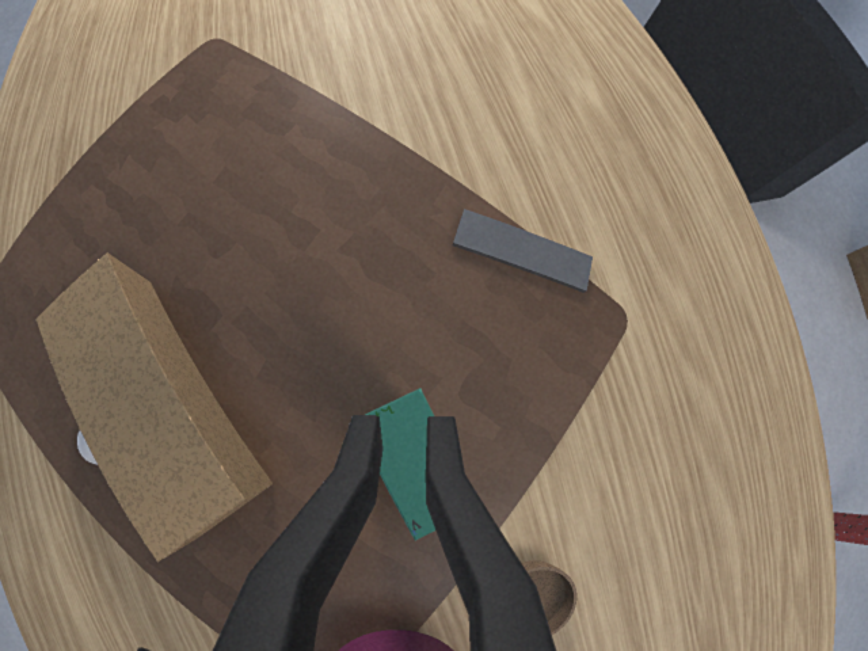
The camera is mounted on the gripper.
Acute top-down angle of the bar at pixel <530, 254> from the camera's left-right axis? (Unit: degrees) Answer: 17
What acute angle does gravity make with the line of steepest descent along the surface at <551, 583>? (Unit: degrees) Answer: 90
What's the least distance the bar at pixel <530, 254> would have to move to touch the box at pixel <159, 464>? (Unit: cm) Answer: 18.8
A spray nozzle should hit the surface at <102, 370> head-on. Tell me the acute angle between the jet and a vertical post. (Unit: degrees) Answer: 0
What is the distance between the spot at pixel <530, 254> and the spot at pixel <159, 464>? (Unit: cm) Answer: 26.5
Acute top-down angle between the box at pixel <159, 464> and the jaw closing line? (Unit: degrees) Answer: 52
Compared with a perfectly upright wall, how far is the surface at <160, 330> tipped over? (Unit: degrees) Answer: 0
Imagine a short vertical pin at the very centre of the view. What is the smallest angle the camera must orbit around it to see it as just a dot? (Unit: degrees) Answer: 14
